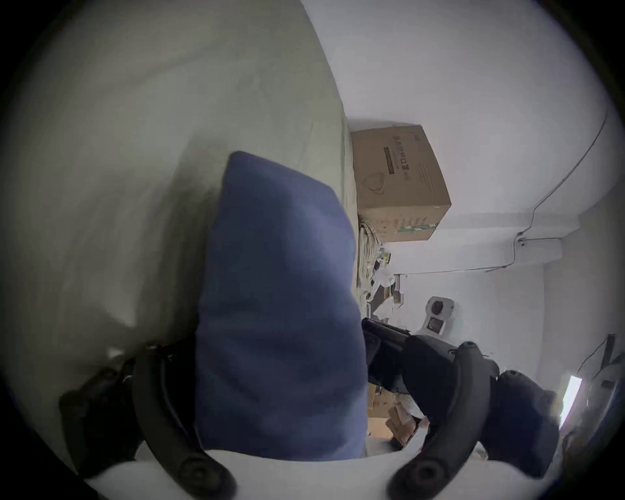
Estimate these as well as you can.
Operator: Work out how much farther the spot at x=402, y=172 lies from the camera than the spot at x=321, y=123 does.
Robot: Approximately 55.6 cm.
Operator: The spot at x=361, y=215 to the spot at x=321, y=123, how far?
Robot: Approximately 66.8 cm.
Operator: Distance of the spot at x=286, y=97 from the lens?
Robot: Approximately 15.7 cm.
Operator: How far apart are the spot at x=468, y=265 and the spot at x=429, y=286 in real space, point to point?
Robot: Approximately 89.9 cm.
Operator: Tell me the distance from the viewpoint to the spot at x=361, y=215.
Robot: Approximately 91.7 cm.
Operator: The spot at x=384, y=247 — depth?
Robot: Approximately 281.6 cm.
Operator: How much distance separates the camera from the spot at x=429, y=286?
Robot: Approximately 284.2 cm.
Operator: Distance between the spot at x=384, y=247 and the spot at x=286, y=97 please
Robot: Approximately 290.9 cm.
